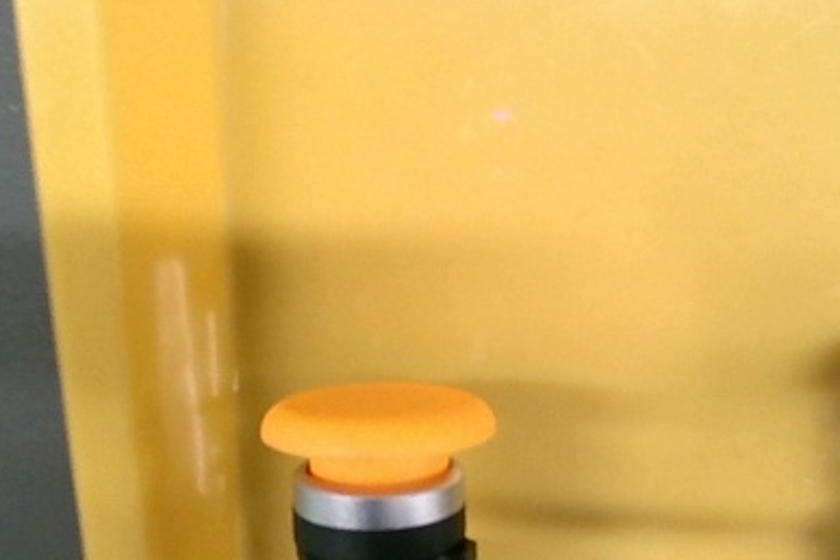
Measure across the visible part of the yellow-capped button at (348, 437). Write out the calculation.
True size ≈ 3.7 cm
Endpoints: (263, 437), (489, 437)
Apparent size = 489 − 263 = 226 px
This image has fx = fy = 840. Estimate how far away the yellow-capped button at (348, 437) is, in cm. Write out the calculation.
Distance = focal length × true size ÷ apparent size = 840 × 3.7 ÷ 226 = 13.8 cm
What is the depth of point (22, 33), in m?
0.13
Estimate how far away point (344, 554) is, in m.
0.13
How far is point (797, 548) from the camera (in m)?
0.19
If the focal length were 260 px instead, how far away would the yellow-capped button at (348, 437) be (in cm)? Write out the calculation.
Distance = focal length × true size ÷ apparent size = 260 × 3.7 ÷ 226 = 4.3 cm
